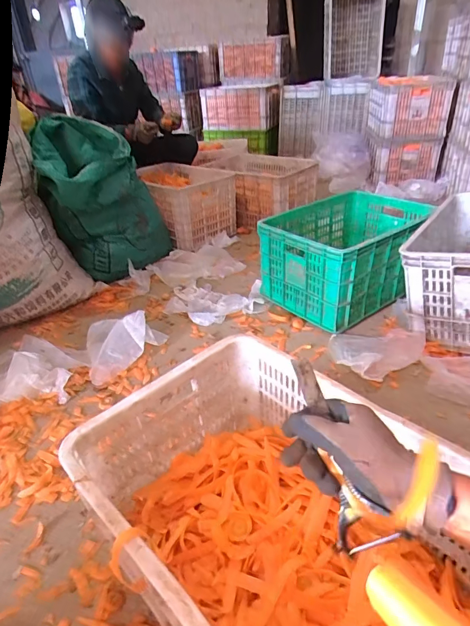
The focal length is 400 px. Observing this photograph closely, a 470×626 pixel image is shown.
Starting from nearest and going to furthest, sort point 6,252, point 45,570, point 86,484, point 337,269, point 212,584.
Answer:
1. point 86,484
2. point 212,584
3. point 45,570
4. point 337,269
5. point 6,252

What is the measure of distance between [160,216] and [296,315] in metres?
0.769

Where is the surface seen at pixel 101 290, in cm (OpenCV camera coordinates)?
(-48.9, -8.2, 145.0)

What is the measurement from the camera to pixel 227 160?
7.128ft

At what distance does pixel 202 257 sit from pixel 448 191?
1.387m

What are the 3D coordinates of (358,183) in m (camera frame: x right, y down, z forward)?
(0.764, -0.806, 2.461)

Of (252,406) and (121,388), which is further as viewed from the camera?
(121,388)

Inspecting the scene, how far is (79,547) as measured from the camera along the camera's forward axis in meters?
0.685

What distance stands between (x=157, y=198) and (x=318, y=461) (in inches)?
60.03

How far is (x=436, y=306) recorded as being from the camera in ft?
3.247

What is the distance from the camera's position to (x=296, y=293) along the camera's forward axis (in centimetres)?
118.9

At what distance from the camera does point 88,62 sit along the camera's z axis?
177.6 cm

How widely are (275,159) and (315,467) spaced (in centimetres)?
200.2

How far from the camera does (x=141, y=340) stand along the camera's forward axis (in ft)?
3.633

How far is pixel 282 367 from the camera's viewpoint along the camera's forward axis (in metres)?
0.658

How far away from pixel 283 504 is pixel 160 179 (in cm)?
164.1

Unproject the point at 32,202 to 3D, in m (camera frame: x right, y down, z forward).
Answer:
(-0.644, -0.352, 1.257)

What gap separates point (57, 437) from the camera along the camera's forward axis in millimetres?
890

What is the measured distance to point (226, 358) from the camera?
0.706m

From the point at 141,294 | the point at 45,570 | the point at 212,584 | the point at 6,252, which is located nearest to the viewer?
the point at 212,584

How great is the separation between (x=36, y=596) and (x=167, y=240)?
1267 mm

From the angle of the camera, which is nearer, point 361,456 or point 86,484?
point 361,456
